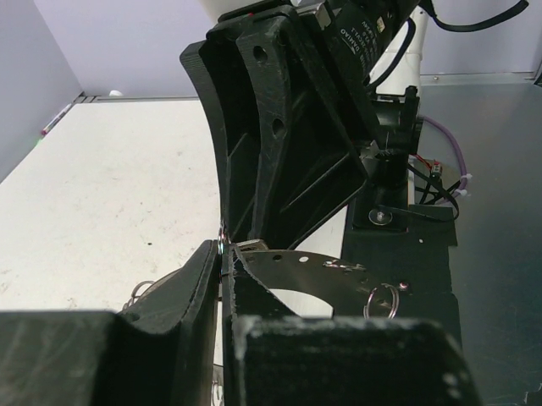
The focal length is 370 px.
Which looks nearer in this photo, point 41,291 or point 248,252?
point 248,252

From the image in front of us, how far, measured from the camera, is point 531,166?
551mm

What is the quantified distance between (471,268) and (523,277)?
52mm

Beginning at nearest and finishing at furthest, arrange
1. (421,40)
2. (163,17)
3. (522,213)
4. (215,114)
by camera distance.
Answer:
1. (215,114)
2. (421,40)
3. (522,213)
4. (163,17)

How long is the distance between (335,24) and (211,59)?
6.2cm

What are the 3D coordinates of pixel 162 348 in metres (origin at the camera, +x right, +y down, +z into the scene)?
(-0.013, 0.018, 0.043)

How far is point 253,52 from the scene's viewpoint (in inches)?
6.09

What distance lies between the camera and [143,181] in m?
0.65

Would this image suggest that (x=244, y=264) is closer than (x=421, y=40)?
Yes

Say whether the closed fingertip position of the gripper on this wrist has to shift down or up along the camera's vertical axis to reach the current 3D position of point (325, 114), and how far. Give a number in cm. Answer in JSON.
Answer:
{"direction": "up", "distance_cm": 6.0}

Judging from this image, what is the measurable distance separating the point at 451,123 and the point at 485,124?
0.05 meters

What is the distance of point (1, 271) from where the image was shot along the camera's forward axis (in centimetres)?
55.0

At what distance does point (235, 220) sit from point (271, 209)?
0.03 metres

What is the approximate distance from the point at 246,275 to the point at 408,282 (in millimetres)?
390

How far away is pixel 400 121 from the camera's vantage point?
0.44m

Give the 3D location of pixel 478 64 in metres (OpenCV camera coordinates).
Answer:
(0.376, -0.253, 0.708)

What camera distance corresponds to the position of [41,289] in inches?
20.26

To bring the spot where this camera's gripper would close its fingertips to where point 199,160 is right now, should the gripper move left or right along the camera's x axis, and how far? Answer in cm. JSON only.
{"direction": "left", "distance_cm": 11.3}

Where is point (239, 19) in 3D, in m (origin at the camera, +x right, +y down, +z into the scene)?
(-0.015, -0.084, 0.168)

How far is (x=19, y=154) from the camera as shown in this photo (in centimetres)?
79.3

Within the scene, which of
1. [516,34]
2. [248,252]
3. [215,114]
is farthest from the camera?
[516,34]

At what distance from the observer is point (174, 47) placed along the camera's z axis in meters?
0.81

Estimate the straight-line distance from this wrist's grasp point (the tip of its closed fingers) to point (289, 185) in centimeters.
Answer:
5.6

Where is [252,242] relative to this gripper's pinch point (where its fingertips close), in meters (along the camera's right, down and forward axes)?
(0.011, 0.001, 0.031)

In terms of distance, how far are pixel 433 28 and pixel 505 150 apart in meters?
0.26

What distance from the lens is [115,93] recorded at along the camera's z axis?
92.9 cm

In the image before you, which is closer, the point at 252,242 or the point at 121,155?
the point at 252,242
